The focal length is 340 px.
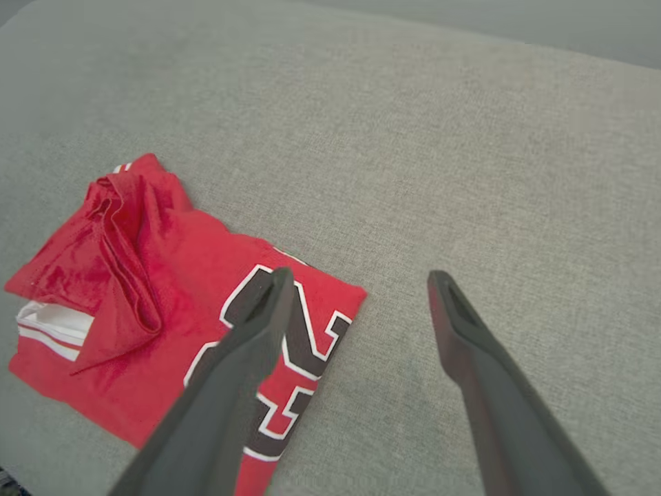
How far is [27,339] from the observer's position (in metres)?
0.253

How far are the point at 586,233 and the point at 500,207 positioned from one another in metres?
0.056

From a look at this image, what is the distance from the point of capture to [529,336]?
19.6 centimetres

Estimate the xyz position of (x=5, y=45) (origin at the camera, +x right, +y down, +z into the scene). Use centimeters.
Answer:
(-42.5, -26.5, 43.6)

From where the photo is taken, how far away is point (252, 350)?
0.080 meters

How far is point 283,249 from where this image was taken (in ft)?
0.802

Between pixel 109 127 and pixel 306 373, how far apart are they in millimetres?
298

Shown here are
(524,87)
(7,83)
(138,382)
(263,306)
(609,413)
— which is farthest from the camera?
(7,83)

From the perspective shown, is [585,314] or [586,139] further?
[586,139]

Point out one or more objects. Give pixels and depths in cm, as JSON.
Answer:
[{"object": "garment", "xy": [142, 295], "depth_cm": 22.9}]

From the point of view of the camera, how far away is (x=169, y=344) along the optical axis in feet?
0.746

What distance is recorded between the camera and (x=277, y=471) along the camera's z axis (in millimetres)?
204

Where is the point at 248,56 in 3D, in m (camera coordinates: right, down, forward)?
(-0.079, -0.184, 0.327)

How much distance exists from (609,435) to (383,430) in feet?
0.407

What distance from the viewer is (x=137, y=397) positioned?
223 millimetres

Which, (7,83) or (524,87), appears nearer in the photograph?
(524,87)

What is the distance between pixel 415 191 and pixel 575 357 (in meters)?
0.143

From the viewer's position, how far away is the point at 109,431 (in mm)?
230
